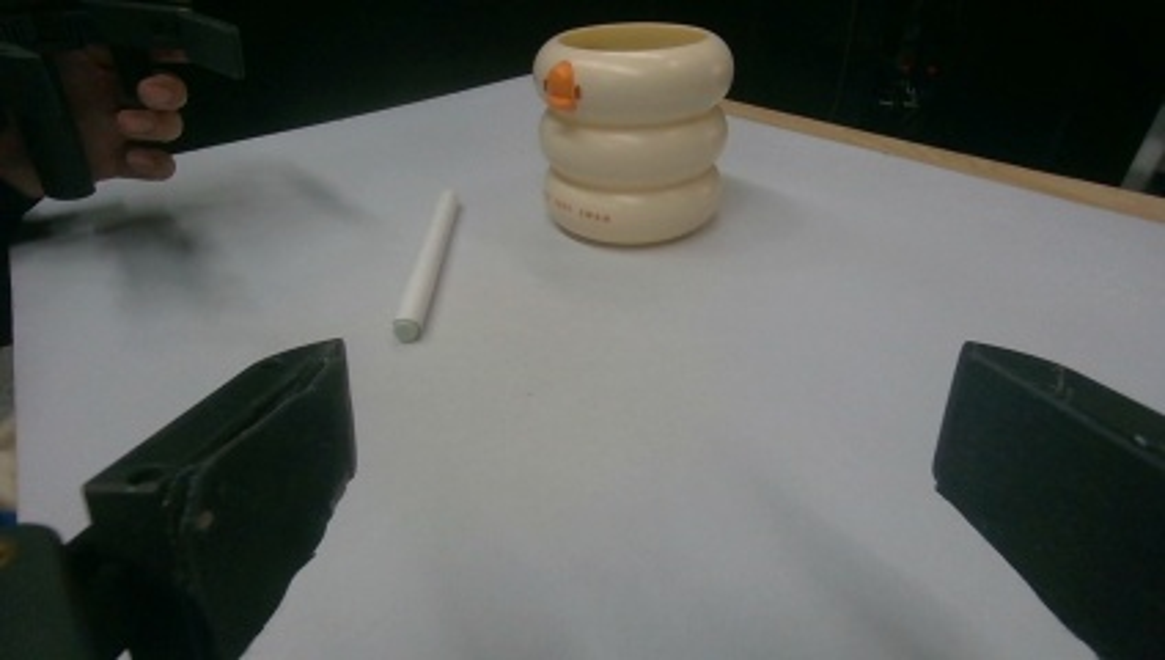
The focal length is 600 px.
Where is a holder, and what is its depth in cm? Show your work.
Position in the image: (633, 127)
Edge pixels: (542, 134), (726, 134)
Size in pixels = 726 − 542 = 184 px
Physical size ≈ 9.6 cm
Distance = focal length × physical size / size in pixels = 600 × 9.6 / 184 = 31.3 cm
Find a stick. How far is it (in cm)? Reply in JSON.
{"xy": [427, 262], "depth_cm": 31.1}
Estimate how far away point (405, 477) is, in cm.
20.4
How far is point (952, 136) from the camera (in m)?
1.798
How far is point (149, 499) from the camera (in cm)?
5.7
